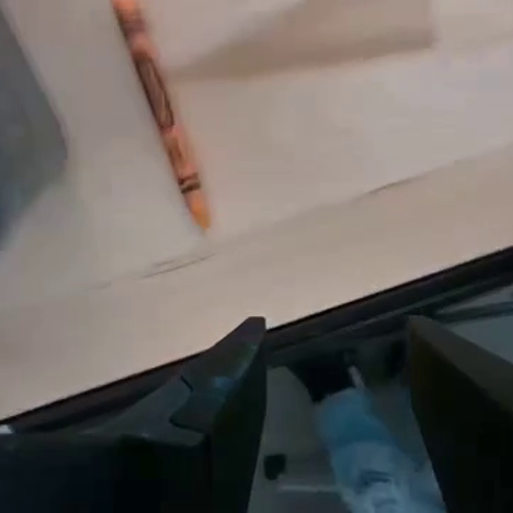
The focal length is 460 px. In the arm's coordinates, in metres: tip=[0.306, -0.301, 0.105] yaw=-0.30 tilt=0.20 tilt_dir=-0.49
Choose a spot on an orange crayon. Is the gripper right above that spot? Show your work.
Orange crayon: pixel (144, 47)
Spot straight below the gripper: (272, 211)
Offset right in the picture ≈ -0.048 m
Offset up in the picture ≈ 0.068 m
Picture right, in the arm's axes = (cos(yaw), sin(yaw)) = (cos(-0.30), sin(-0.30)) = (0.955, -0.296)
Picture up, in the arm's axes = (-sin(yaw), cos(yaw)) = (0.296, 0.955)
Move = offset right × picture right + offset up × picture up = -0.048 × (0.955, -0.296) + 0.068 × (0.296, 0.955) = (-0.026, 0.079) m
New position = tip + move = (0.306, -0.301) + (-0.026, 0.079) = (0.280, -0.222) m
Distance to move = √((-0.026)² + 0.079²) = 0.083 m
Lined up (within 0.02 m)? 0.083 ≥ 0.02, so no
